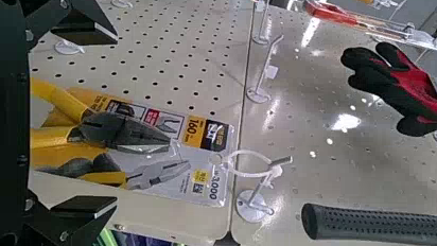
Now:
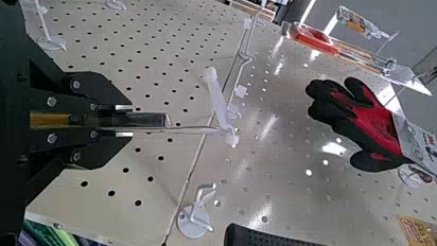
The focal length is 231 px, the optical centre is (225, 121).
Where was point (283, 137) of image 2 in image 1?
[316, 114]
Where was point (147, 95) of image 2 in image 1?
[176, 88]
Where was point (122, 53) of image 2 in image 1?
[140, 50]
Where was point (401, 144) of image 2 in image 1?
out of view
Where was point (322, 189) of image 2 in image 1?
[366, 160]
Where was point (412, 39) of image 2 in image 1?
[405, 10]
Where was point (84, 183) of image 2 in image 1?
hidden
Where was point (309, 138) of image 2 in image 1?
[340, 112]
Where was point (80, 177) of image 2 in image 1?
hidden
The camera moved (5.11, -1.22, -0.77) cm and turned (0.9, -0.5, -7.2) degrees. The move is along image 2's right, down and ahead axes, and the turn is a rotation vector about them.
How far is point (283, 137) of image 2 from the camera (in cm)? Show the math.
Same point in image 1: (316, 114)
Lens distortion: small
Without the rotation = (316, 114) rotated by (-0.9, 0.5, 7.2) degrees = (318, 129)
Shift in x = 318 − 283 = 35 px
Pixels from centre = 318 − 225 = 93 px
Depth = (focal length × move right − pixels from centre × move ahead) / shift = (231 × 5.11 − 93 × (-0.77)) / 35 = (1180.41 − (-71.61)) / 35 = 1252.02 / 35 = 35.8 cm
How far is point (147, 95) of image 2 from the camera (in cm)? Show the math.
Same point in image 1: (176, 88)
Lens distortion: small
Without the rotation = (176, 88) rotated by (-0.9, 0.5, 7.2) degrees = (182, 86)
Shift in x = 182 − 147 = 35 px
Pixels from centre = 182 − 225 = -43 px
Depth = (focal length × move right − pixels from centre × move ahead) / shift = (231 × 5.11 − (-43) × (-0.77)) / 35 = (1180.41 − 33.11) / 35 = 1147.3 / 35 = 32.8 cm
